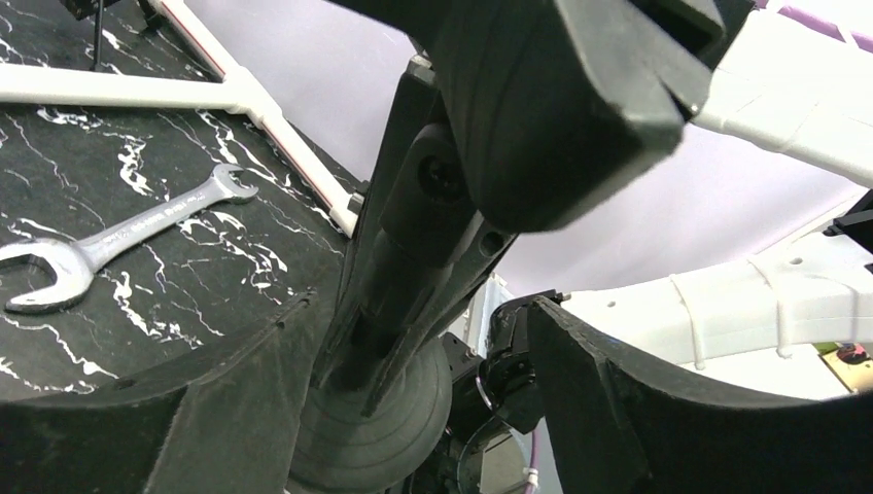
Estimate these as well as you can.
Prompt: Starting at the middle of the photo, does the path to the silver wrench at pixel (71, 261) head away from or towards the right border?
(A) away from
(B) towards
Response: (A)

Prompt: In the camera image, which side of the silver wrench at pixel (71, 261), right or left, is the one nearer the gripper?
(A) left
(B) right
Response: (B)

